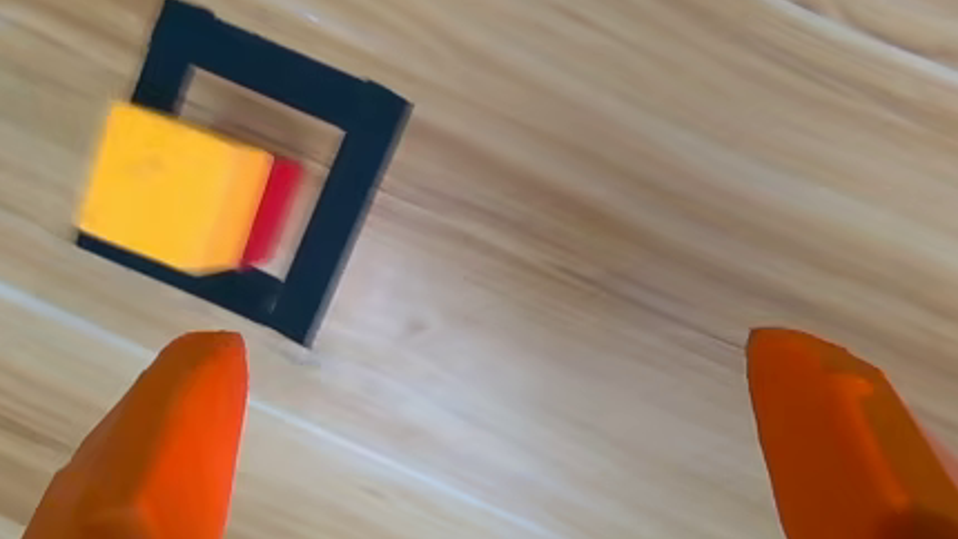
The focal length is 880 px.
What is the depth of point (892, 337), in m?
0.325
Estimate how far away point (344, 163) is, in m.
0.332
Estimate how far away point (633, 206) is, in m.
0.326
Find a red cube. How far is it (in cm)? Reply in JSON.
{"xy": [277, 212], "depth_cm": 31.8}
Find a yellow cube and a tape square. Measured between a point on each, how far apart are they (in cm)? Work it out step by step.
Yellow cube: at (177, 190), depth ≈ 25.5 cm
Tape square: at (353, 183), depth ≈ 33.2 cm
Gap in the image plane ≈ 4.4 cm
Depth gap = 33.2 − 25.5 = 7.7 cm
Distance = √(gap in the image plane² + depth gap²) = √(4.4² + 7.7²) = 8.9 cm
